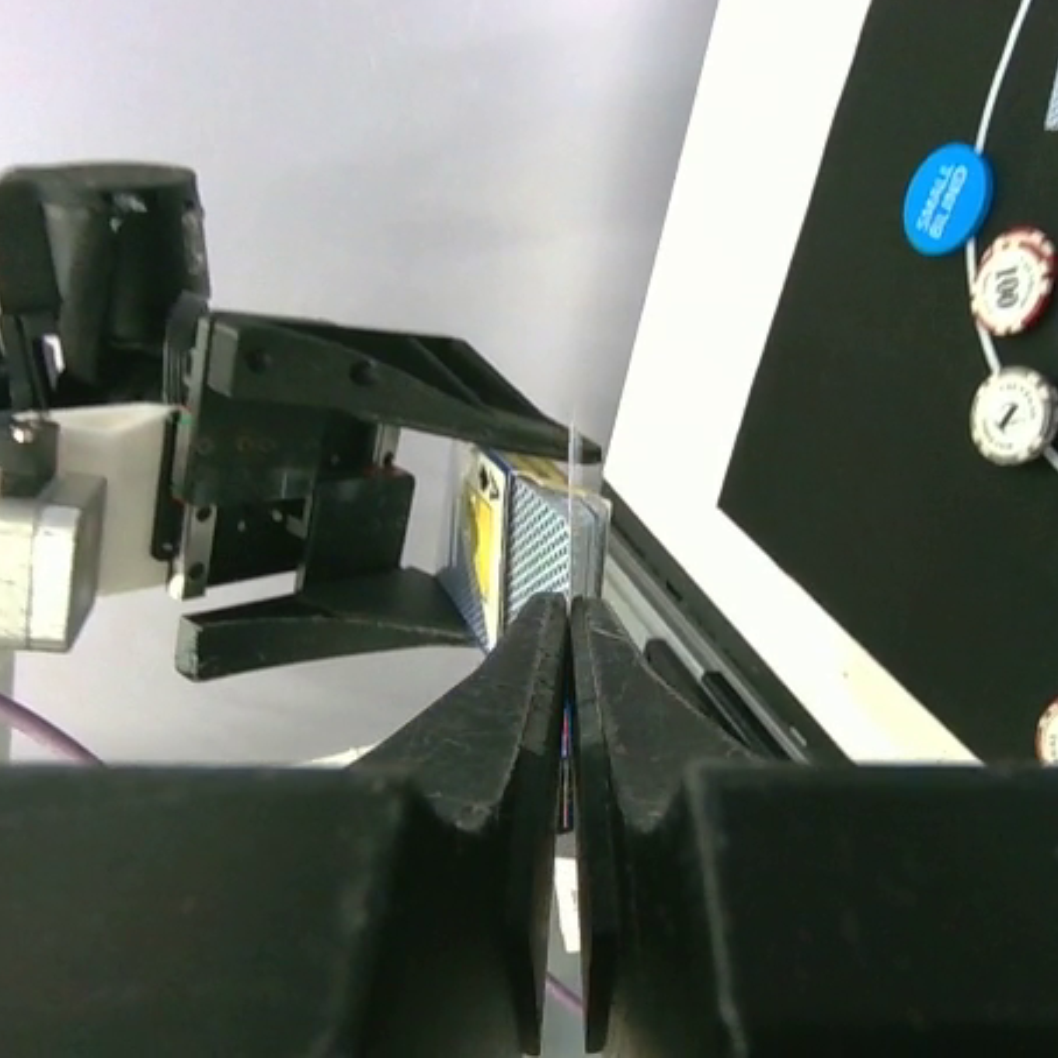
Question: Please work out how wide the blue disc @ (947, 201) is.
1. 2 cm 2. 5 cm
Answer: 2

